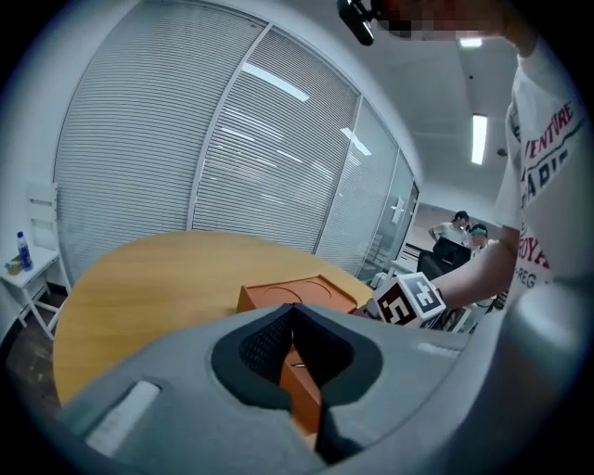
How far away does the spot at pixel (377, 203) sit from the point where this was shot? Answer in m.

About 1.82 meters

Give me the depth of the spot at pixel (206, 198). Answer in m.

About 0.77 meters

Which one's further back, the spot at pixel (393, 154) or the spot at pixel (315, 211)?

The spot at pixel (393, 154)

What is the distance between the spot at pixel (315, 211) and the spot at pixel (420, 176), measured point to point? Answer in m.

About 3.48 meters

